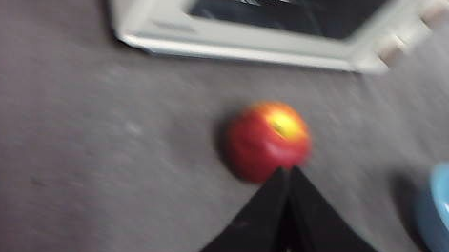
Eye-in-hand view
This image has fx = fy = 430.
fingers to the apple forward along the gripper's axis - 22.2 cm
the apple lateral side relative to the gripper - Left
